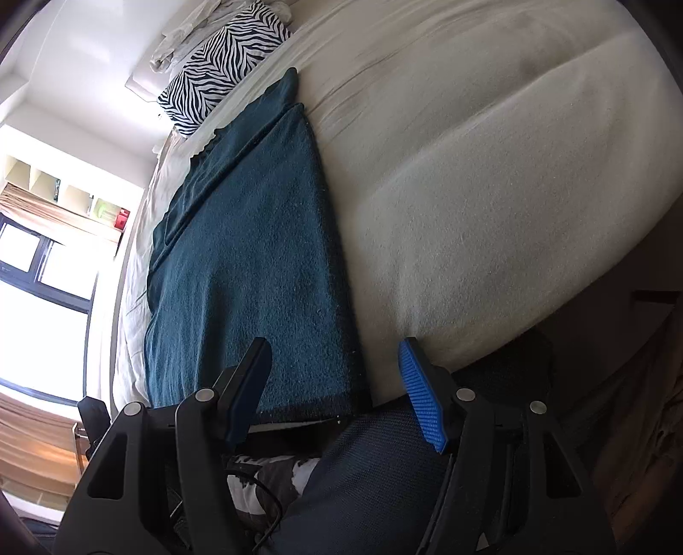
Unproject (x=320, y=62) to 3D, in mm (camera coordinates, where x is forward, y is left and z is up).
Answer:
(347, 21, 366)

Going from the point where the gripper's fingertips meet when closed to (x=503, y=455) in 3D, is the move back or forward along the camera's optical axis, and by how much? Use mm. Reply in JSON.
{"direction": "back", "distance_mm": 75}

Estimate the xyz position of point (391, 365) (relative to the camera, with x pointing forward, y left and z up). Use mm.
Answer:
(153, -36, -54)

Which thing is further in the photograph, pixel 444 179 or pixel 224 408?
pixel 444 179

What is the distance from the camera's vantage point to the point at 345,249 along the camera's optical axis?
198mm

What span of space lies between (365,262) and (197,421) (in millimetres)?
146

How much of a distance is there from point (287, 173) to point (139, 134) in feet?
8.633

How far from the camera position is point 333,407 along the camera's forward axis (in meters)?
0.162

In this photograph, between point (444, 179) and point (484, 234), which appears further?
point (444, 179)

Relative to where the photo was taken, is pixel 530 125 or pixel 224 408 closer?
pixel 224 408

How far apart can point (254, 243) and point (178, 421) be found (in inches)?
9.25

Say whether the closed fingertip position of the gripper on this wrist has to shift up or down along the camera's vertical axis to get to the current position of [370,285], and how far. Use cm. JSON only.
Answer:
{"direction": "up", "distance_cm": 3.0}

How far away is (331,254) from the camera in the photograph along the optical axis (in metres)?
0.202

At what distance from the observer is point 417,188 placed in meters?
0.172

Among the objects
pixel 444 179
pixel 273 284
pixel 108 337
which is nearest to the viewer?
pixel 444 179

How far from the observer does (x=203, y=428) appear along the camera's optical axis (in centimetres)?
6.1

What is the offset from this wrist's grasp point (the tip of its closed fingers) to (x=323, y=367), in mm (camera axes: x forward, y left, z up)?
(48, 8, -27)

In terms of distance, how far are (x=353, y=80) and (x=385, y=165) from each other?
0.170m

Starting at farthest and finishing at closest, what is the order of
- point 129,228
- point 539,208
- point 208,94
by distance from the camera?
point 129,228 > point 208,94 > point 539,208

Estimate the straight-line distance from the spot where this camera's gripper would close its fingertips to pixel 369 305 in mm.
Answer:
53

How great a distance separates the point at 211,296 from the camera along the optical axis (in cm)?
29.9

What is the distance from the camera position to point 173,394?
0.311 metres

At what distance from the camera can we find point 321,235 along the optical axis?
214 millimetres

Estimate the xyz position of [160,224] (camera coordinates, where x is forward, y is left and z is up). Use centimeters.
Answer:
(58.9, 45.5, 13.7)

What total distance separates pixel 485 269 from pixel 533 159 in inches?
3.25

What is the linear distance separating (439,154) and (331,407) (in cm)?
19.2

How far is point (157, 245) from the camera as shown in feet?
1.802
